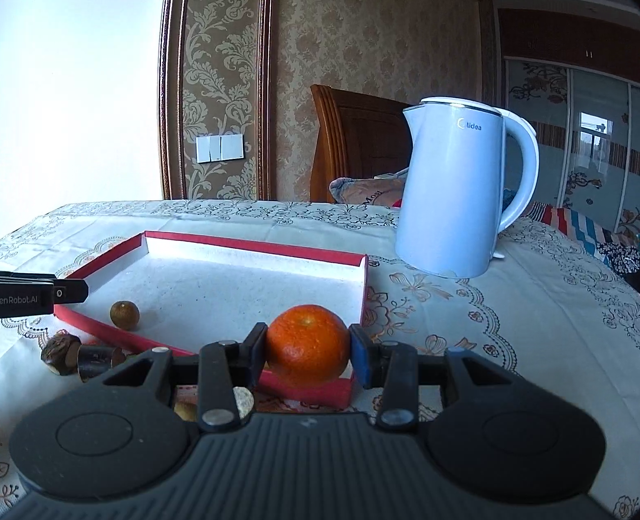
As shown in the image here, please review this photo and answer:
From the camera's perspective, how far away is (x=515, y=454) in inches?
1.56

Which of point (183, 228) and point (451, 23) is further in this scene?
point (451, 23)

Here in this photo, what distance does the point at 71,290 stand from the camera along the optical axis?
17.1 cm

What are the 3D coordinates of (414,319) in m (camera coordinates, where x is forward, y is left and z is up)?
(0.293, -0.096, -0.060)

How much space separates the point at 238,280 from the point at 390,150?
132.5 centimetres

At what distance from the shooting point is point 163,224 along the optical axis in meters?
0.51

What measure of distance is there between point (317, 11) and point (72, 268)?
1.35 metres

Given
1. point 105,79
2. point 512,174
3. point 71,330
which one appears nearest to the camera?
point 71,330

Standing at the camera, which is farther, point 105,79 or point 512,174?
point 512,174

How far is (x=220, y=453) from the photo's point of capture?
45 mm

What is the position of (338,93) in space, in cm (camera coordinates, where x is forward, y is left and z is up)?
(120.6, -8.5, 73.5)

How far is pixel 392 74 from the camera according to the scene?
143.5 cm

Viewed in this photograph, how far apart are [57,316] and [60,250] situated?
250 millimetres

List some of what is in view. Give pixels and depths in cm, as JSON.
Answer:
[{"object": "kettle", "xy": [456, 192], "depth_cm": 35.2}]

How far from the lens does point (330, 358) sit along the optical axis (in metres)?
0.12

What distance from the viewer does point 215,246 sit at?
14.80 inches

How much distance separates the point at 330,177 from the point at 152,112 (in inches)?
28.96

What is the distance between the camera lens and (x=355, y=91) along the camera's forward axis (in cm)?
132.1
